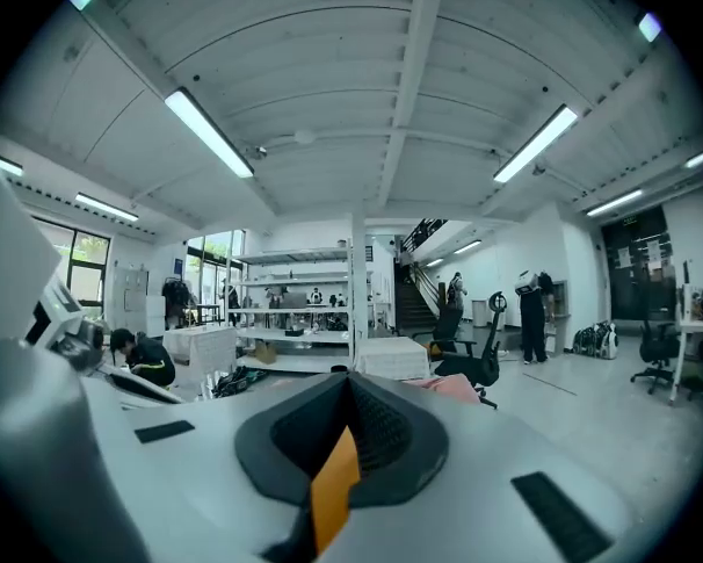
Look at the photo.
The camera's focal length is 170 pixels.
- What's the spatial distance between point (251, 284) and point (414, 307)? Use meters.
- About 3.601 meters
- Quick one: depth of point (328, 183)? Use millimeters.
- About 2422 millimeters
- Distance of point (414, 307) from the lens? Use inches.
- About 164.8 inches
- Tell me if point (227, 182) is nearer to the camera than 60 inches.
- No
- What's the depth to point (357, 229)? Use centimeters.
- About 275.1 centimeters
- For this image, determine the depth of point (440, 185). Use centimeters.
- About 237.3 centimeters
